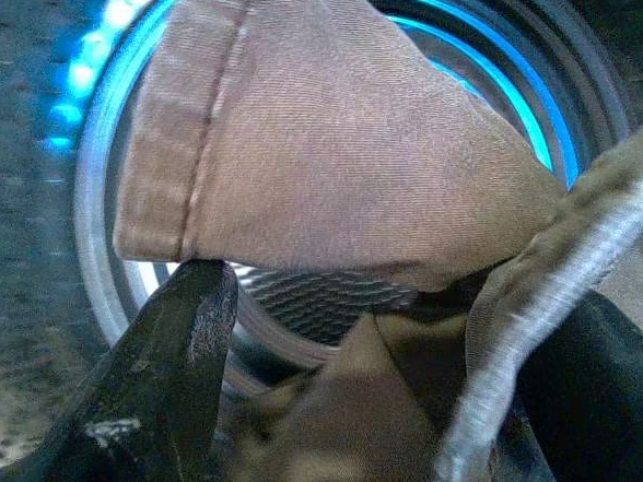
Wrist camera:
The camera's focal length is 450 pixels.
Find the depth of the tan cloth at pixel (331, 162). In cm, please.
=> about 8.5 cm
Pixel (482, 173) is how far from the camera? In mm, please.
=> about 93 mm
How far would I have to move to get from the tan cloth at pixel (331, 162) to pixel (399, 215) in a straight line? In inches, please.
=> about 0.7 in
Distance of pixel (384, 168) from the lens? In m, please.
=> about 0.089 m
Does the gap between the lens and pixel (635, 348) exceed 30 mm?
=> yes
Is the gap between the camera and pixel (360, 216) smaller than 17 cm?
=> yes
